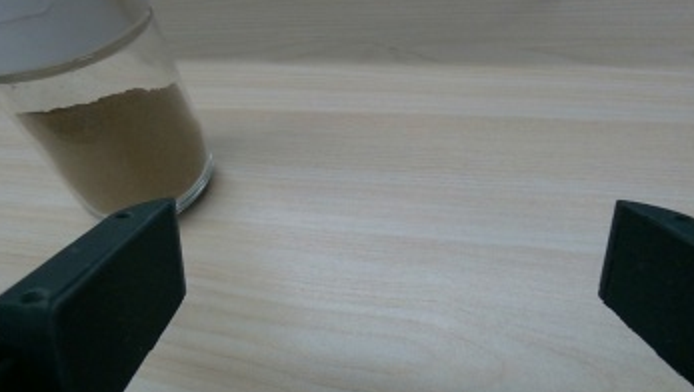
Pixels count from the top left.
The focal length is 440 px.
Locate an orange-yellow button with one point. There isn't an orange-yellow button in this view.
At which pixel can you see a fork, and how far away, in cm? I don't see the fork anywhere in the frame.
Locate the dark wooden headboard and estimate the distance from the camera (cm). This photo doesn't show any dark wooden headboard.
